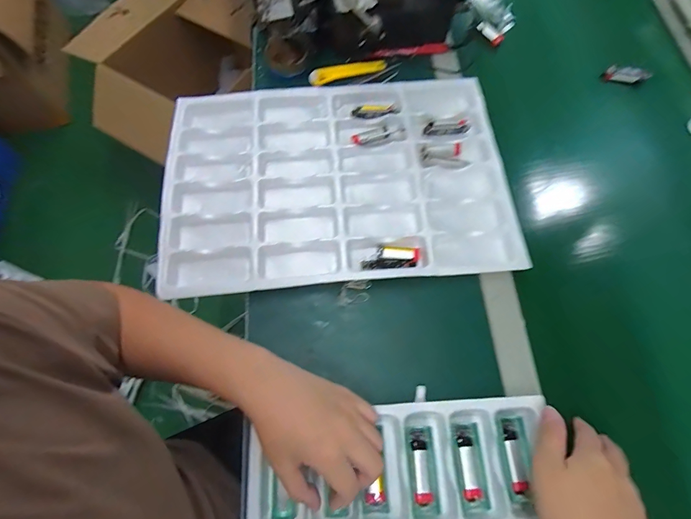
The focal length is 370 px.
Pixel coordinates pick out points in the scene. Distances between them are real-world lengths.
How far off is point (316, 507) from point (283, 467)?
0.05 meters

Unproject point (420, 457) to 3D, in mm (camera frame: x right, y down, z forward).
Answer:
(78, 206, 389)

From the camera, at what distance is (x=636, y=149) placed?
66.3 centimetres

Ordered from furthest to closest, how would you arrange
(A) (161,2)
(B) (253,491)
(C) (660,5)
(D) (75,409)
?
(A) (161,2) → (C) (660,5) → (B) (253,491) → (D) (75,409)

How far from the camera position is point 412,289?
0.46m

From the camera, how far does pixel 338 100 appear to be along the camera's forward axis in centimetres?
57.1

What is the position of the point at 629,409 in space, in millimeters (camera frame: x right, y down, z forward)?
(349, 183, 460)

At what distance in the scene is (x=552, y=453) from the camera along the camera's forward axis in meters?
0.35

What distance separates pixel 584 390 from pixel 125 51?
4.685 feet

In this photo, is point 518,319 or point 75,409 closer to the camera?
point 75,409

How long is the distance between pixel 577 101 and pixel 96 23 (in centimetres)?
146.5

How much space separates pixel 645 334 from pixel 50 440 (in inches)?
24.60

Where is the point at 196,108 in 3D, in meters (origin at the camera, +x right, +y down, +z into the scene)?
(-0.225, -0.228, 0.566)

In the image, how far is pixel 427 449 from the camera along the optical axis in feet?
1.29

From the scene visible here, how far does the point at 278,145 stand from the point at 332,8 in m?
0.22

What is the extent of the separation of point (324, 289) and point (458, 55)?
1.532 ft

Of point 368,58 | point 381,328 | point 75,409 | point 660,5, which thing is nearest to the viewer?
point 75,409

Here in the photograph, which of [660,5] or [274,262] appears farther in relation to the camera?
[660,5]

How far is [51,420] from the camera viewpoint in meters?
0.23

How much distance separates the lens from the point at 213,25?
4.548 ft

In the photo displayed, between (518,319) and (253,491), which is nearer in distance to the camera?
(253,491)

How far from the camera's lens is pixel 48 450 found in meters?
0.23

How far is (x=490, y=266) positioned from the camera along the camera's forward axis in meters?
0.47
